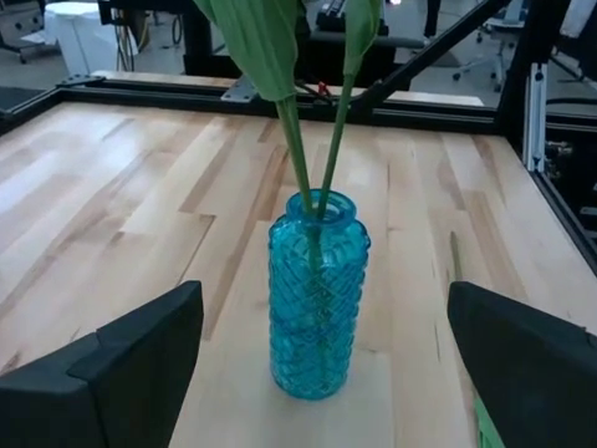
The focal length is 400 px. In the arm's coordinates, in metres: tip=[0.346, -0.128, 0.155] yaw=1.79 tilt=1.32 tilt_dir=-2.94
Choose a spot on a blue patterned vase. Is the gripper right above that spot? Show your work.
Blue patterned vase: pixel (317, 248)
Spot straight below the gripper: below the picture
Offset right in the picture ≈ 0.005 m
Offset up in the picture ≈ 0.079 m
Picture right, in the arm's axes = (cos(yaw), sin(yaw)) = (cos(1.79), sin(1.79)) = (-0.217, 0.976)
Picture up, in the arm's axes = (-sin(yaw), cos(yaw)) = (-0.976, -0.217)
Move = offset right × picture right + offset up × picture up = 0.005 × (-0.217, 0.976) + 0.079 × (-0.976, -0.217) = (-0.078, -0.012) m
New position = tip + move = (0.346, -0.128) + (-0.078, -0.012) = (0.268, -0.140) m
Length of the move = √((-0.078)² + (-0.012)²) = 0.079 m
Lined up (within 0.02 m)? 0.079 ≥ 0.02, so no
